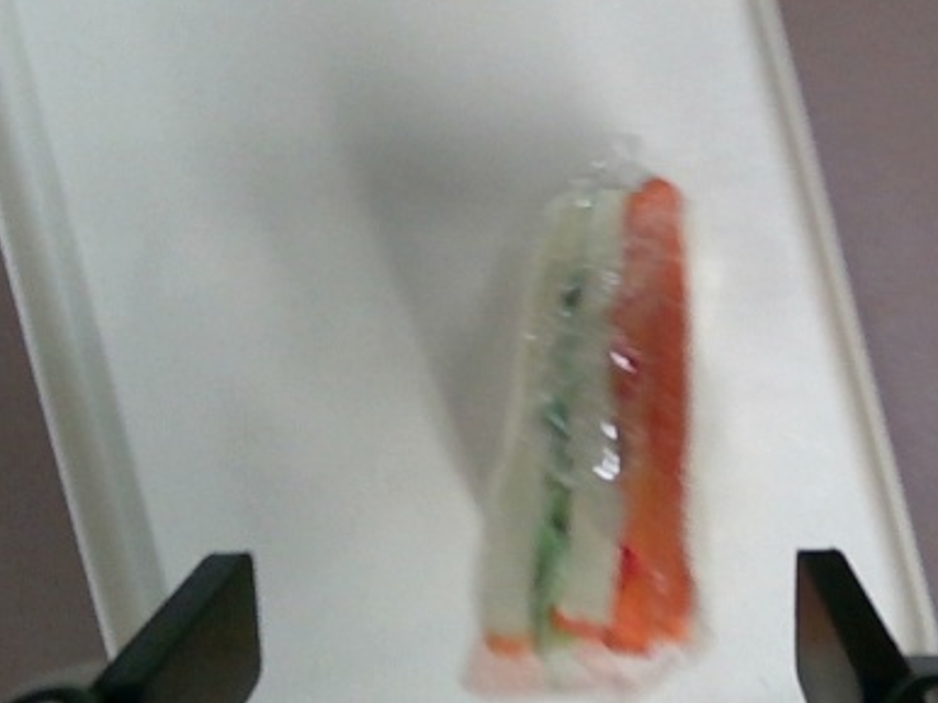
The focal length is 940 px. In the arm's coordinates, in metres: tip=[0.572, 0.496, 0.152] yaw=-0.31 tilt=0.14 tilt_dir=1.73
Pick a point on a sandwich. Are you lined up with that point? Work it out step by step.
Sandwich: pixel (589, 434)
Going straight down, the gripper lands at: (578, 448)
Offset right in the picture ≈ 0.002 m
Offset up in the picture ≈ 0.003 m
Picture right, in the arm's axes = (cos(yaw), sin(yaw)) = (cos(-0.31), sin(-0.31)) = (0.952, -0.305)
Picture up, in the arm's axes = (-sin(yaw), cos(yaw)) = (0.305, 0.952)
Move = offset right * picture right + offset up * picture up = 0.002 * (0.952, -0.305) + 0.003 * (0.305, 0.952) = (0.003, 0.002) m
Goal = tip + move = (0.572, 0.496) + (0.003, 0.002) = (0.575, 0.498) m
Length of the move = sqrt(0.003^2 + 0.002^2) = 0.004 m
Lined up (within 0.02 m)? 0.004 < 0.02, so yes
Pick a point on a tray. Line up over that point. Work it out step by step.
Tray: pixel (246, 20)
Going straight down, the gripper lands at: (578, 448)
Offset right in the picture ≈ -0.116 m
Offset up in the picture ≈ 0.129 m
Picture right, in the arm's axes = (cos(yaw), sin(yaw)) = (cos(-0.31), sin(-0.31)) = (0.952, -0.305)
Picture up, in the arm's axes = (-sin(yaw), cos(yaw)) = (0.305, 0.952)
Move = offset right * picture right + offset up * picture up = -0.116 * (0.952, -0.305) + 0.129 * (0.305, 0.952) = (-0.071, 0.158) m
Goal = tip + move = (0.572, 0.496) + (-0.071, 0.158) = (0.501, 0.654) m
Length of the move = sqrt((-0.071)^2 + 0.158^2) = 0.173 m
Lined up to begin with (within 0.02 m)? 0.173 >= 0.02, so no
